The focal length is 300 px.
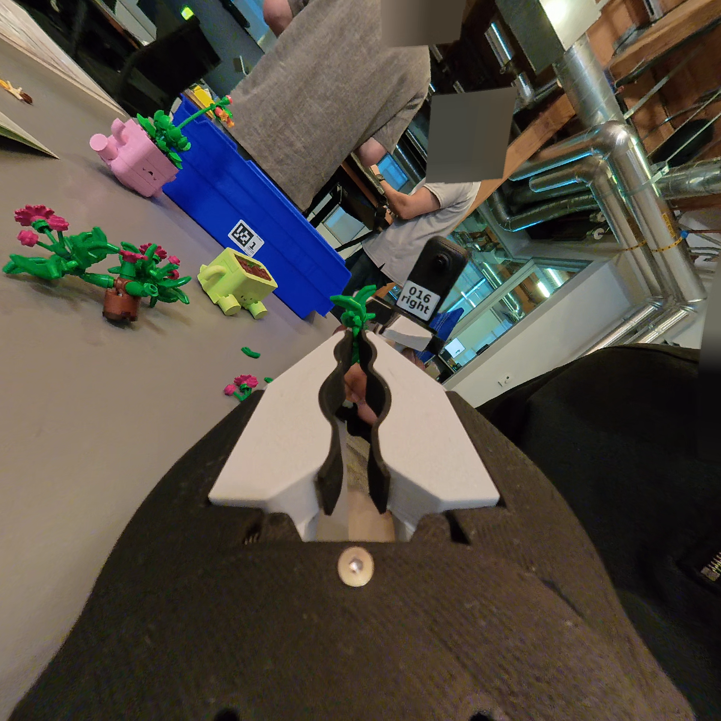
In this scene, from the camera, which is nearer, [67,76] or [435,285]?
[435,285]

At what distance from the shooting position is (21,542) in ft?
0.283

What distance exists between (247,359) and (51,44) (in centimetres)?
64.4

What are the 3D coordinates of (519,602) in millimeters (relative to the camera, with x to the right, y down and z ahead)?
(24, 37, 46)

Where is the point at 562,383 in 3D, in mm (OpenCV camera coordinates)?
(231, 26, 345)

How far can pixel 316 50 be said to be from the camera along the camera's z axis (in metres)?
0.859

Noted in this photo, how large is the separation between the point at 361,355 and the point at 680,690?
0.238 meters

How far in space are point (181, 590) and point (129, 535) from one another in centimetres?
2.0

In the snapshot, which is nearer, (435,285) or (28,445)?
(28,445)

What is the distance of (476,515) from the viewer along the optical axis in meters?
0.062

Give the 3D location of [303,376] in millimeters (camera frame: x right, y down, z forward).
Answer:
(-19, 5, 100)

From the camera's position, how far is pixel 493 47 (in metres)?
2.293

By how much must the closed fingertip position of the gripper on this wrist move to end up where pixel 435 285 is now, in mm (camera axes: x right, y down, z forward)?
(76, -62, 155)

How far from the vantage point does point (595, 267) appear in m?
2.841

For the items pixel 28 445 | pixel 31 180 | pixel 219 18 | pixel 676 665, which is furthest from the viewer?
pixel 219 18

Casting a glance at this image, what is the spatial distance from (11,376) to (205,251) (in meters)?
0.282

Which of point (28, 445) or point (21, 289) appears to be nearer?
point (28, 445)

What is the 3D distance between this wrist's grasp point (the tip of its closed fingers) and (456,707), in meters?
0.129

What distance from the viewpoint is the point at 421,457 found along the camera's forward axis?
7.4 cm

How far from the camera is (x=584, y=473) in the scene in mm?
257

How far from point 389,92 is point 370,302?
1084 mm

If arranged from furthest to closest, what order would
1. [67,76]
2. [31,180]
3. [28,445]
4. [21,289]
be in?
1. [67,76]
2. [31,180]
3. [21,289]
4. [28,445]

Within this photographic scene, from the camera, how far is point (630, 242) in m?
2.444

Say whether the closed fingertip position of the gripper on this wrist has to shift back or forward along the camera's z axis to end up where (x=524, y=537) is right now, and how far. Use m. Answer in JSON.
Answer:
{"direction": "back", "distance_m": 0.095}

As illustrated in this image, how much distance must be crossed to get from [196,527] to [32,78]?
0.531 m

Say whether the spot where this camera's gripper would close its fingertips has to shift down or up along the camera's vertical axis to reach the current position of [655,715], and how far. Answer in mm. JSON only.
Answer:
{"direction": "down", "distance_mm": 60}

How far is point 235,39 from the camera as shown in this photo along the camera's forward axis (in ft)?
14.270
